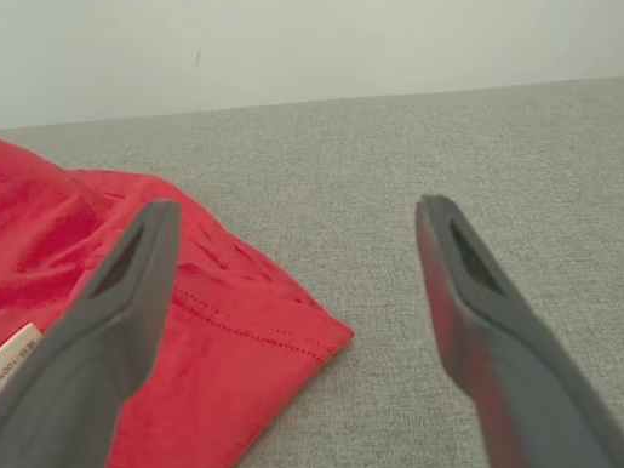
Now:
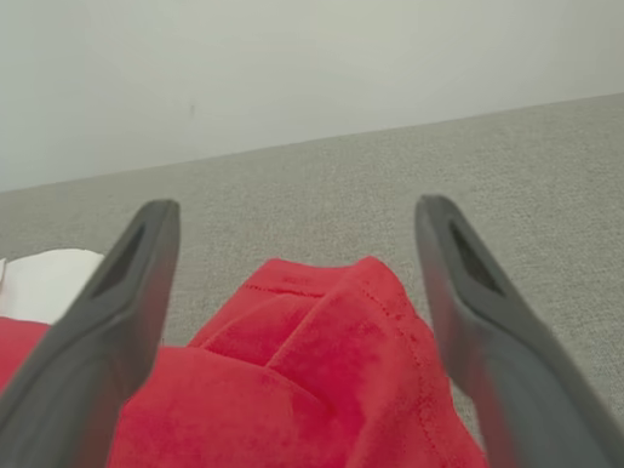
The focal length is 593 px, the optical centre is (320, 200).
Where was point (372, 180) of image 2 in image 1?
[395, 148]
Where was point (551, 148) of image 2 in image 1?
[592, 128]
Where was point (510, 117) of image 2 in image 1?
[544, 90]
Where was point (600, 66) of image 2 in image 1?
out of view
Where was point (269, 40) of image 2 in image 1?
out of view
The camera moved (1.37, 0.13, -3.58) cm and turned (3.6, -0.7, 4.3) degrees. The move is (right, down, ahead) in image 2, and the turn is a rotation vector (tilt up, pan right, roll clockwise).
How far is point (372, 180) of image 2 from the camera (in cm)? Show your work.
In image 1: (395, 148)
Lens distortion: small
Corrected for the turn = (395, 148) rotated by (-3.6, 0.7, -4.3) degrees = (399, 180)
Shift in x = 399 - 372 = 27 px
Pixels from centre = 399 - 320 = 79 px
Depth = (focal length * move right - pixels from centre * move ahead) / shift = (593 * 1.37 - 79 * (-3.58)) / 27 = (812.41 - (-282.82)) / 27 = 1095.23 / 27 = 40.6 cm
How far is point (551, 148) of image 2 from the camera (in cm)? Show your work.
In image 1: (592, 128)
Lens distortion: small
Corrected for the turn = (592, 128) rotated by (-3.6, 0.7, -4.3) degrees = (594, 145)
Shift in x = 594 - 551 = 43 px
Pixels from centre = 594 - 320 = 274 px
Depth = (focal length * move right - pixels from centre * move ahead) / shift = (593 * 1.37 - 274 * (-3.58)) / 43 = (812.41 - (-980.92)) / 43 = 1793.33 / 43 = 41.7 cm
